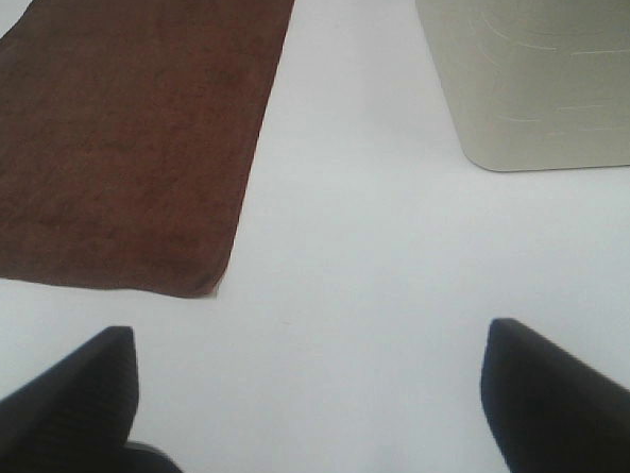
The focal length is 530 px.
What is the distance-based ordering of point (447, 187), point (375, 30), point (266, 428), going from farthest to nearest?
point (375, 30), point (447, 187), point (266, 428)

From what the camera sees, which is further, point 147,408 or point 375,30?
point 375,30

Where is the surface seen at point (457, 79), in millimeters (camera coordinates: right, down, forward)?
(127, -141, 476)

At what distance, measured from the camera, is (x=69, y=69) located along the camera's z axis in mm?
558

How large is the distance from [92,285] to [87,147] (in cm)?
15.4

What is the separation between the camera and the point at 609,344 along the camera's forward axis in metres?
0.368

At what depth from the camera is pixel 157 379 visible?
0.356m

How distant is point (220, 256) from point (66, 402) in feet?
1.079

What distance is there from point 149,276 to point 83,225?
0.264ft

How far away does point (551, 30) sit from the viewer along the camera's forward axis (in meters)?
0.350

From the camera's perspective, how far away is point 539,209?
439 millimetres

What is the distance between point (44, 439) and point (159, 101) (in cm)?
48.9

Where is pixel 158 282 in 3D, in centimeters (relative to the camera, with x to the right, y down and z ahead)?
(-11.8, 3.4, 40.2)

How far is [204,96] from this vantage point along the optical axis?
0.532m

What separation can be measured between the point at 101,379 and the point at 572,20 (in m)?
0.359

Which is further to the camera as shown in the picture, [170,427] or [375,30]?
[375,30]

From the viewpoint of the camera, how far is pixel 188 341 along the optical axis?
37.3 centimetres

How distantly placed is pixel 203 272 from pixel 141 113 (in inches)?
8.00

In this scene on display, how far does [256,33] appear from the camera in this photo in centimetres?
59.6

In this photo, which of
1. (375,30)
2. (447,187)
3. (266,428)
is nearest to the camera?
(266,428)

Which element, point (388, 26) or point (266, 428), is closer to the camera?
point (266, 428)

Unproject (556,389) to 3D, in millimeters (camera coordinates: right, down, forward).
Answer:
(40, 26, 91)

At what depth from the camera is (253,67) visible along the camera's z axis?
22.00 inches
